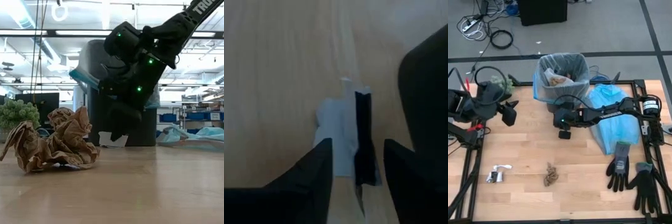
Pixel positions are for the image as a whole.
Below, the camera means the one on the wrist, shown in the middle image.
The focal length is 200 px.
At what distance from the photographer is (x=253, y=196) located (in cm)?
3.3

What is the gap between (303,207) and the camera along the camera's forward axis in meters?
0.051

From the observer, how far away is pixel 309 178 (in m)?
0.062

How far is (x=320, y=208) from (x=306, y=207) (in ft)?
0.065

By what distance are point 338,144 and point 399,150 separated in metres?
0.050

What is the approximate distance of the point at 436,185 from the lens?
5.6 centimetres

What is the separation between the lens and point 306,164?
0.072 m

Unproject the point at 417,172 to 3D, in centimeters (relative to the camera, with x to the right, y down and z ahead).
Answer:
(2.7, 2.0, 6.5)

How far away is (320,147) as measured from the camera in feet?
0.291

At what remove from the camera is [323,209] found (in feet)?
0.251

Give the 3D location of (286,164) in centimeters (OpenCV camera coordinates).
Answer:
(-3.5, 3.7, 13.9)

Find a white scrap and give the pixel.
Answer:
[338, 127]

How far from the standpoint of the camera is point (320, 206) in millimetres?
71
